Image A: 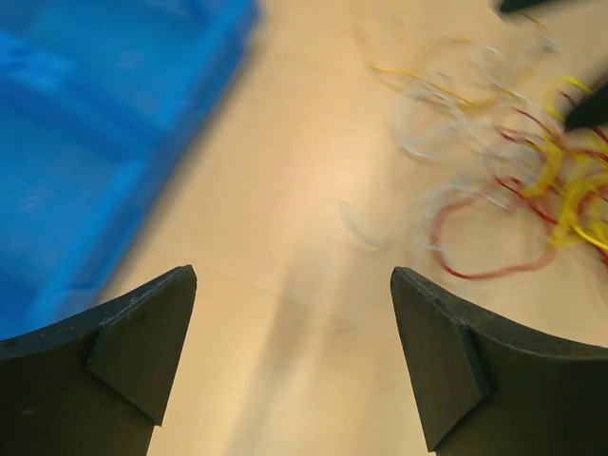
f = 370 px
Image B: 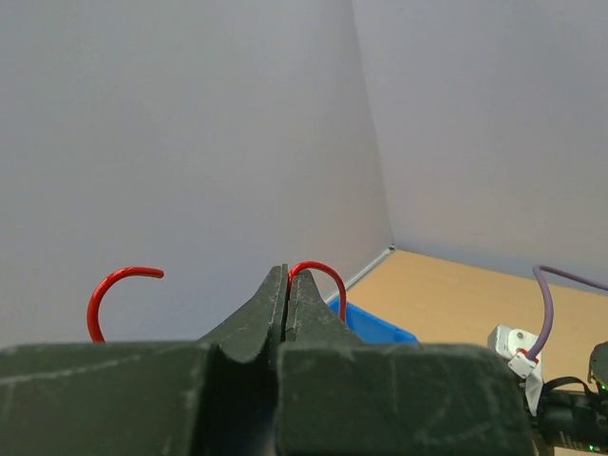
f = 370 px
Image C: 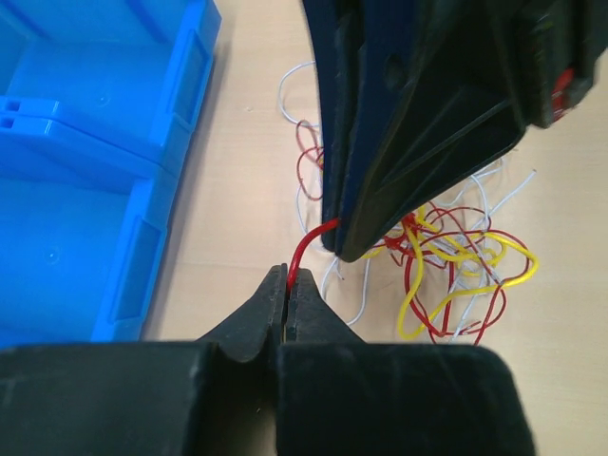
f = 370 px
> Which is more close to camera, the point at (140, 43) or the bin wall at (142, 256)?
The bin wall at (142, 256).
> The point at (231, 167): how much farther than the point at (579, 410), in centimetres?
8.0cm.
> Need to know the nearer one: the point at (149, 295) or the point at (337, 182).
The point at (337, 182).
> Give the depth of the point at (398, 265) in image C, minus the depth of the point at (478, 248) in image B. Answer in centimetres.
-66.5cm.
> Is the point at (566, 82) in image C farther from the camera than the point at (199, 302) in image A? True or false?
False.
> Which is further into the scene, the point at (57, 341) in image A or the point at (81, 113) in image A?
The point at (81, 113) in image A.
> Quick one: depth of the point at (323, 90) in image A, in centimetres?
31.3cm.
